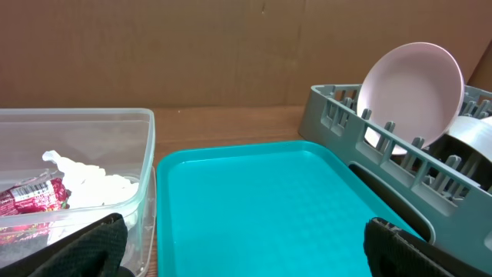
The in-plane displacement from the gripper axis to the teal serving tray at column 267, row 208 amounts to 27 mm right and 157 mm down.
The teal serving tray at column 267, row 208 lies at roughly 334 mm from the camera.
